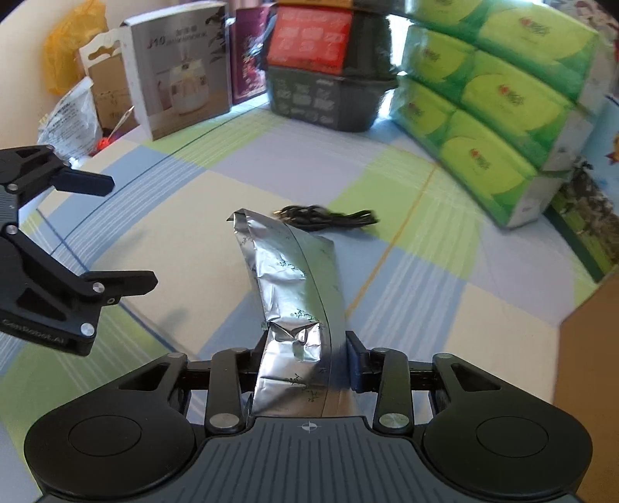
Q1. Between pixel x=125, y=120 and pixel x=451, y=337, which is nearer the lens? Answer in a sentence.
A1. Of pixel x=125, y=120 and pixel x=451, y=337, the one nearer the lens is pixel x=451, y=337.

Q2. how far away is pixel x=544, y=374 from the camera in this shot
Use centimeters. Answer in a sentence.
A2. In camera coordinates, pixel x=544, y=374 has a depth of 17.3 cm.

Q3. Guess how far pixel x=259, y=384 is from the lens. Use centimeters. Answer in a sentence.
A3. Pixel x=259, y=384 lies at roughly 8.9 cm from the camera.

